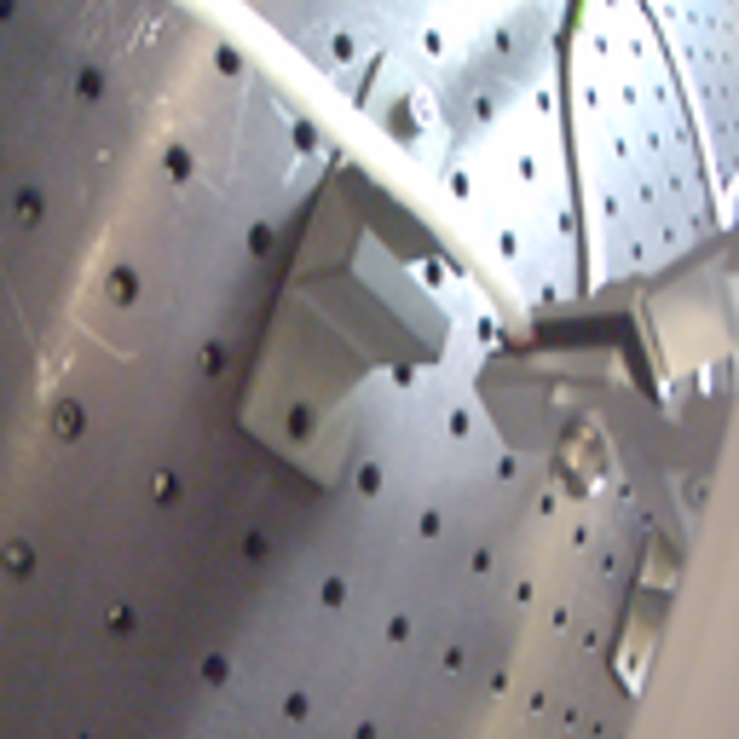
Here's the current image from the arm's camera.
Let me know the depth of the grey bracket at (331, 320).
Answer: 146 mm.
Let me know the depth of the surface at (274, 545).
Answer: 142 mm.
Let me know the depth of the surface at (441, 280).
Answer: 176 mm.
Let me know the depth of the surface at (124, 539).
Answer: 120 mm.
